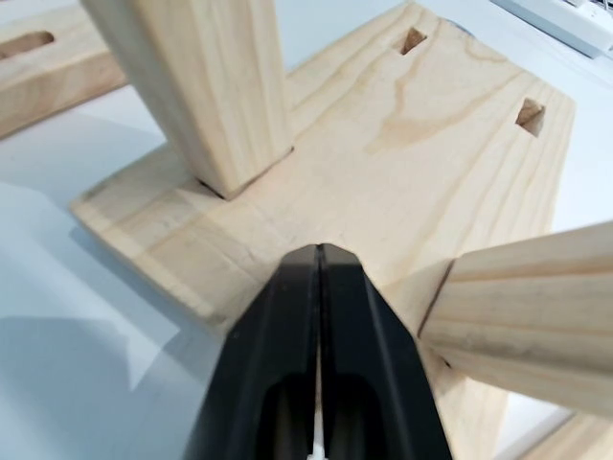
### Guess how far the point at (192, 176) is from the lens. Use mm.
106 mm

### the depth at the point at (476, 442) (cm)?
9.4 cm

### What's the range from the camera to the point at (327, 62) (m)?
0.147 m

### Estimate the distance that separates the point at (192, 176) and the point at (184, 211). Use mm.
14 mm

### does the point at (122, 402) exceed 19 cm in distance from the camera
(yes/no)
no

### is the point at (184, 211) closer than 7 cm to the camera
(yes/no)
no

